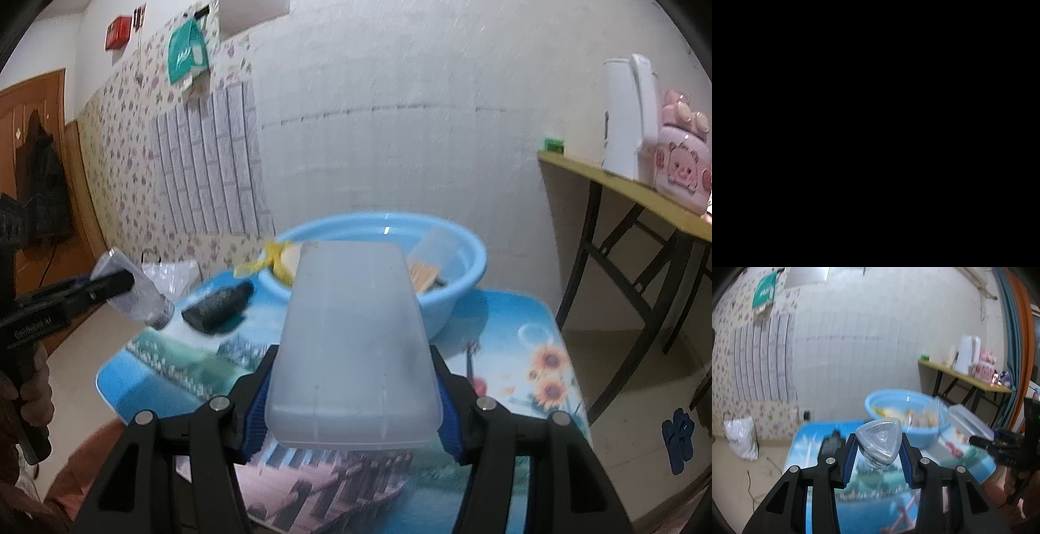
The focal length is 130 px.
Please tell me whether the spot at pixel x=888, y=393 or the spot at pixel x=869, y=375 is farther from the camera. The spot at pixel x=869, y=375
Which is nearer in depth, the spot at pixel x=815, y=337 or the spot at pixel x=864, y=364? The spot at pixel x=815, y=337
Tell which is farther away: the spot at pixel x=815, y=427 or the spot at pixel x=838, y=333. The spot at pixel x=838, y=333
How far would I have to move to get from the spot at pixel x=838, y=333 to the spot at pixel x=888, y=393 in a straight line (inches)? 20.5 inches
